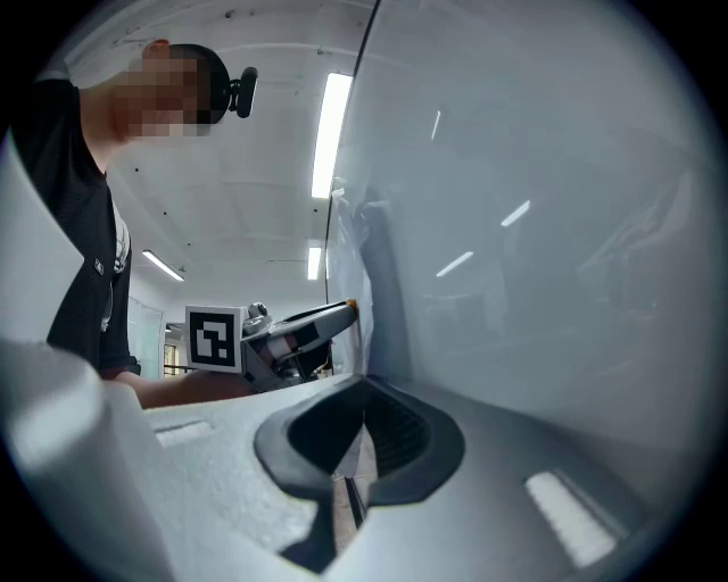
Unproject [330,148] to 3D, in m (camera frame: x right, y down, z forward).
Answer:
(-0.299, -1.221, 1.228)

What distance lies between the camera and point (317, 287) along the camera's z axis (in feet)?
15.192

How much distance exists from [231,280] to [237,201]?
2.462m

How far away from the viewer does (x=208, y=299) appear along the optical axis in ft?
11.986

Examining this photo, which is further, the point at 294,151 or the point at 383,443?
the point at 294,151

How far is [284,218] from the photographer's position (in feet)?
9.713

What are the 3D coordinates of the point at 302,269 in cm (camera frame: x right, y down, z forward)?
(-172.7, -52.7, 453.7)

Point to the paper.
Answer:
(352, 257)

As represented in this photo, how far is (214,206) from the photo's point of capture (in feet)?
7.336

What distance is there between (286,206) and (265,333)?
3206mm

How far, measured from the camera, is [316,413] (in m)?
0.067

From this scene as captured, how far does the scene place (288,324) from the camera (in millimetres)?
183

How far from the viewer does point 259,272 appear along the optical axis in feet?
13.818

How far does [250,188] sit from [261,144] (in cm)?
77.7

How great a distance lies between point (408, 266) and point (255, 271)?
5.068m

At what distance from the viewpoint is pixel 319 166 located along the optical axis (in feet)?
4.544

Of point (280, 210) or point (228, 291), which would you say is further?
point (228, 291)

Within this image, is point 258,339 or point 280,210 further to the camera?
point 280,210
